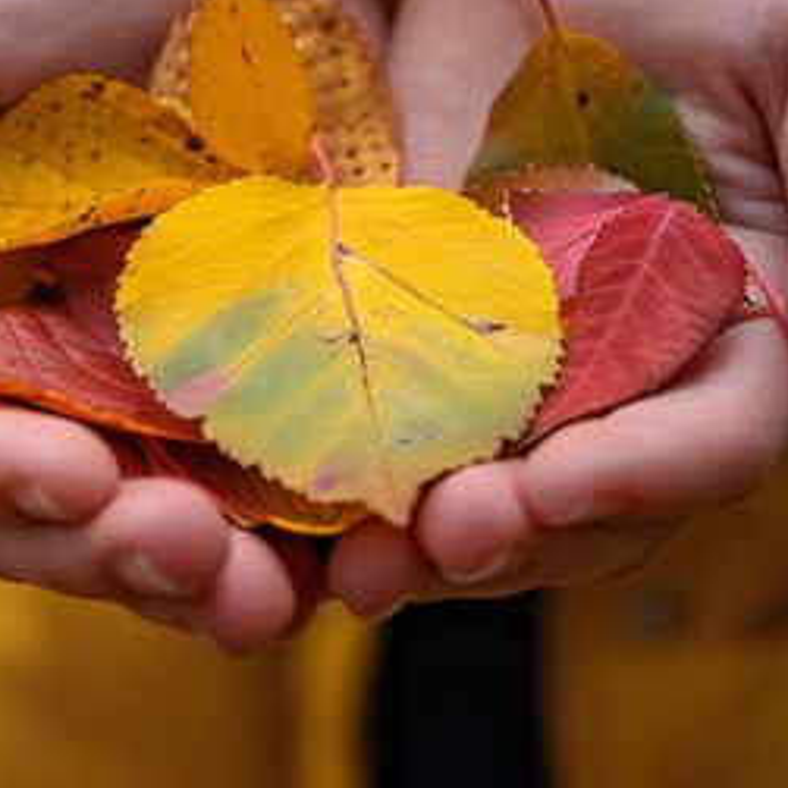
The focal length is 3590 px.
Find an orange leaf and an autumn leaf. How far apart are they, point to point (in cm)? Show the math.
Orange leaf: pixel (64, 171), depth ≈ 64.1 cm
Autumn leaf: pixel (343, 331), depth ≈ 60.3 cm
Difference in the image plane ≈ 5.7 cm
Depth difference = 64.1 - 60.3 = 3.8 cm
Total distance = sqrt(difference in the image plane^2 + depth difference^2) = sqrt(5.7^2 + 3.8^2) = 6.9 cm
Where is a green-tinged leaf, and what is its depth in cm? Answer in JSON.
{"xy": [588, 114], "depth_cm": 63.8}
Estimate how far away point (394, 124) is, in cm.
68.6
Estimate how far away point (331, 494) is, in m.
0.569
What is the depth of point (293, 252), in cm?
62.3
